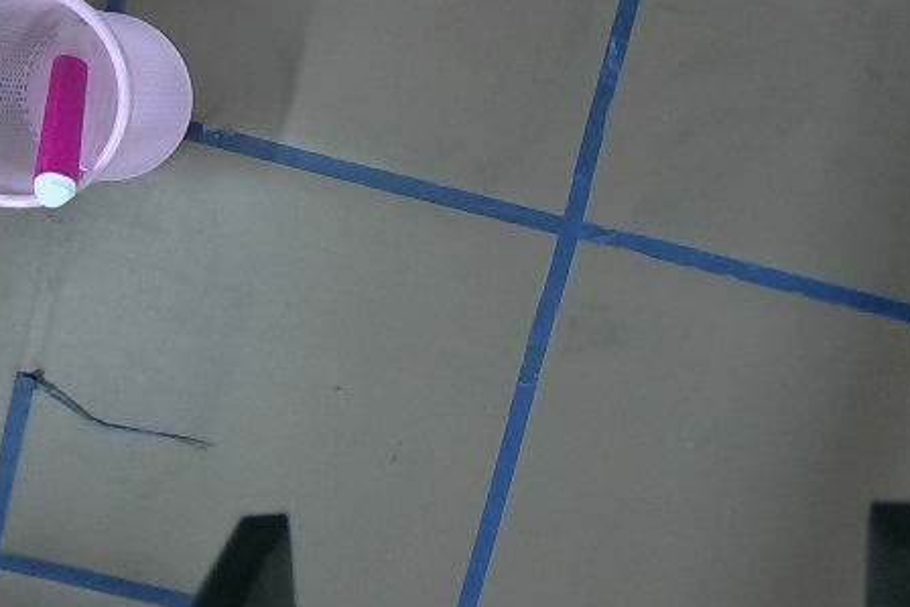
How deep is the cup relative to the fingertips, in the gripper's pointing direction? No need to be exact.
30 cm.

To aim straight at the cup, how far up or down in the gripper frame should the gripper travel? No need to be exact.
Up: 7 cm.

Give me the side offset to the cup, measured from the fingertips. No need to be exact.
Left: 25 cm.

